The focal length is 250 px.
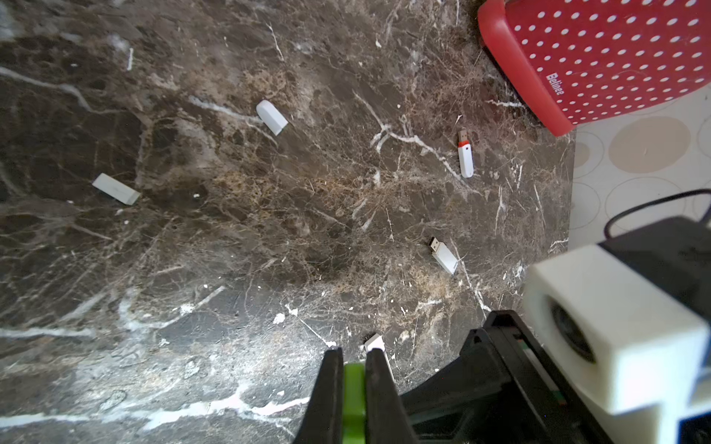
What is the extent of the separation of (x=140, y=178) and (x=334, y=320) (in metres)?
0.174

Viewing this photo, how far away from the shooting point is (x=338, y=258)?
0.742 feet

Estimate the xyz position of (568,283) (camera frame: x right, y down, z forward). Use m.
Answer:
(0.062, 0.017, 0.071)

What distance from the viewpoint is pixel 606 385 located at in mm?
63

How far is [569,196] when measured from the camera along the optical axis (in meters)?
0.525

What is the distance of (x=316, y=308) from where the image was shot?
21.6 cm

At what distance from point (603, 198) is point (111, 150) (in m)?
0.795

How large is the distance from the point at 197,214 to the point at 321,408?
0.147m

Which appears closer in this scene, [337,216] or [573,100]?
[337,216]

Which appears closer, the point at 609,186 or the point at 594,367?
the point at 594,367

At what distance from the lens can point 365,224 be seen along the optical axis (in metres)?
0.241

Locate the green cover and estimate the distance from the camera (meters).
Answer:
[354, 393], 0.075 meters

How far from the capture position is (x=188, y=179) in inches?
6.42

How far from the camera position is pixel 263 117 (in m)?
0.181

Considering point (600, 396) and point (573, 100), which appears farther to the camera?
point (573, 100)

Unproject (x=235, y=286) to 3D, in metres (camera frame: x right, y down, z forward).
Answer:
(-0.084, 0.044, 0.180)

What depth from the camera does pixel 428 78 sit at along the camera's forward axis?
0.928 feet
